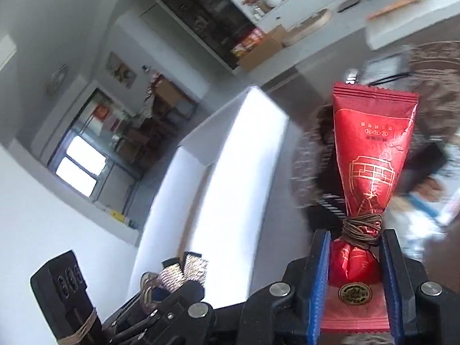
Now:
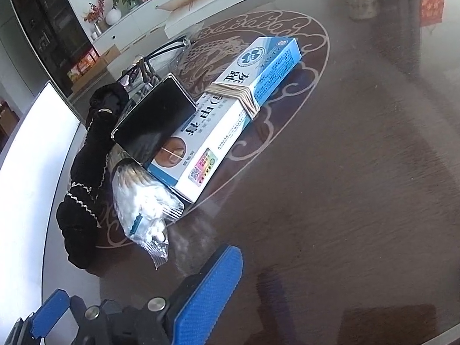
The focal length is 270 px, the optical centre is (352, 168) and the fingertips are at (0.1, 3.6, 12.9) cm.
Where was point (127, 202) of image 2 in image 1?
[403, 226]
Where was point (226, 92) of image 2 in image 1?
out of view
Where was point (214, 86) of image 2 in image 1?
[458, 138]
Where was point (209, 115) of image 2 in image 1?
out of view
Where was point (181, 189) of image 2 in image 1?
[440, 220]
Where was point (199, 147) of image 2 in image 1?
[455, 192]
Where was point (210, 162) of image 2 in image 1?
out of view
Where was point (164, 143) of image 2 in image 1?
[422, 180]
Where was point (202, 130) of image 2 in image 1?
[457, 178]
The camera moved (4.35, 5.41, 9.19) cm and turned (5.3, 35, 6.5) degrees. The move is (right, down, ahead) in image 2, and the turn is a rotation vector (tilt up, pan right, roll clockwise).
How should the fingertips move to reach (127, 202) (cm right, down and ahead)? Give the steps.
Match in image 1: (403, 226)
Lens distortion: too large to triangulate
Depth by eye ≈ 11.3 cm
Right of the camera ≈ -12.8 cm
Down from the camera ≈ 1.9 cm
Offset = (right, down, depth) − fingertips = (-12.8, 1.9, 11.3) − (0.1, 3.6, 12.9) = (-12.9, -1.7, -1.6) cm
Is that point where the fingertips would close? no
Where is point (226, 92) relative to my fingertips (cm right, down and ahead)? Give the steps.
Match in image 1: out of view, so can't triangulate
Depth by eye ≈ 16.9 cm
Right of the camera ≈ -8.8 cm
Down from the camera ≈ -5.3 cm
Offset = (right, down, depth) − fingertips = (-8.8, -5.3, 16.9) − (0.1, 3.6, 12.9) = (-8.9, -8.9, 4.0) cm
Is that point where the fingertips would close? no
